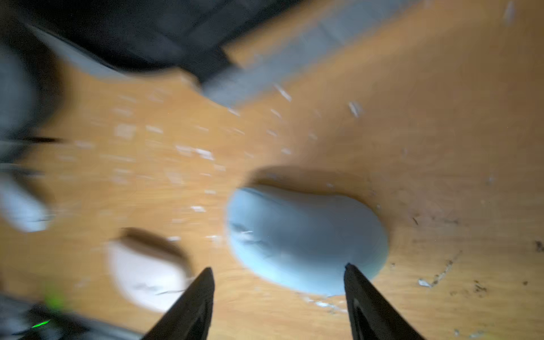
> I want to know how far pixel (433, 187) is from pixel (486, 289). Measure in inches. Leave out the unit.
2.4
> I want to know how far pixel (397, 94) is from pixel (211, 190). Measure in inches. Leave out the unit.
5.7
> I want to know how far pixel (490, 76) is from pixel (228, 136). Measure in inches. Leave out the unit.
6.0
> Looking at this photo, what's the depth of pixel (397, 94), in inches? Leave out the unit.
4.2
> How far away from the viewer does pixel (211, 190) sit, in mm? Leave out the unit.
165
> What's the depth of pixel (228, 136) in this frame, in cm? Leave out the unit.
15.0
